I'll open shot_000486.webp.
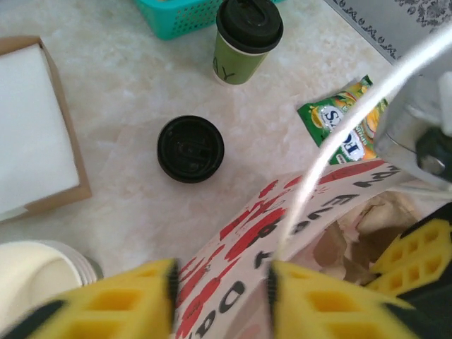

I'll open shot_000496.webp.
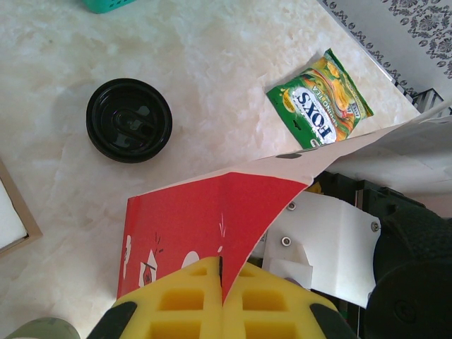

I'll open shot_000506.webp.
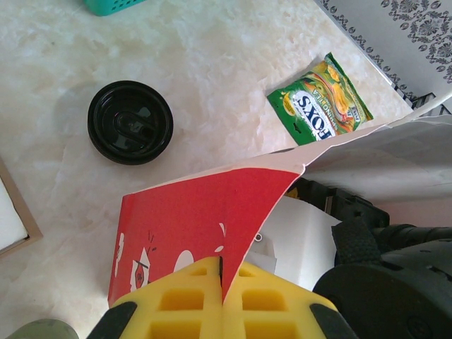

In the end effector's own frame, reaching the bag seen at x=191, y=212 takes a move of 0.01 m left, 0.00 m up and 0.03 m forward.
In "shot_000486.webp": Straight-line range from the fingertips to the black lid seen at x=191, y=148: 0.30 m.
